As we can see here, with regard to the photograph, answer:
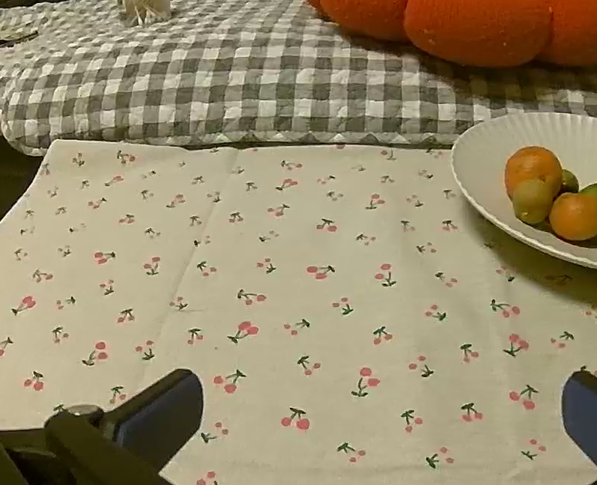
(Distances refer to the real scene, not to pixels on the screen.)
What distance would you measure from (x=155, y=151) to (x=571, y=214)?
347mm

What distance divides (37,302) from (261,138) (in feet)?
0.759

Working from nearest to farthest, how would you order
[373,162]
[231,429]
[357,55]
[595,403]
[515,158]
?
[595,403]
[231,429]
[515,158]
[373,162]
[357,55]

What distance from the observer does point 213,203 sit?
419 millimetres

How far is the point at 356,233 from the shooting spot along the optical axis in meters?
0.375

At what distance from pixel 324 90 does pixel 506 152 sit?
6.50 inches

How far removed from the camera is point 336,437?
252 millimetres

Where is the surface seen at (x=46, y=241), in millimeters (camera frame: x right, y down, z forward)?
(-192, -1, 393)

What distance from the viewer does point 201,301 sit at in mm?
335

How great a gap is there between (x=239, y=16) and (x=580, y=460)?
56.2cm

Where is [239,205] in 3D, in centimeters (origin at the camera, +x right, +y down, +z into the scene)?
(-4.5, -2.8, 41.7)

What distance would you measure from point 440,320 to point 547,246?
0.074 m

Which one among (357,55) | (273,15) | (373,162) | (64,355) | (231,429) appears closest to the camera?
(231,429)

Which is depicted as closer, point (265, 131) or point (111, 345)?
point (111, 345)

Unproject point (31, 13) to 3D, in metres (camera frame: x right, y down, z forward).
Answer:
(-0.474, -0.386, 0.827)

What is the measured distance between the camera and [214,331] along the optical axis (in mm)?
314

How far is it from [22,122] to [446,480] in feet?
1.625

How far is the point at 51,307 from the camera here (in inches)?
13.24

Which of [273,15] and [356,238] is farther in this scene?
[273,15]

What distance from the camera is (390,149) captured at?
1.511 feet

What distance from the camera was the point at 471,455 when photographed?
0.766ft

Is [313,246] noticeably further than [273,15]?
No

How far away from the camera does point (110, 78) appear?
0.501 m
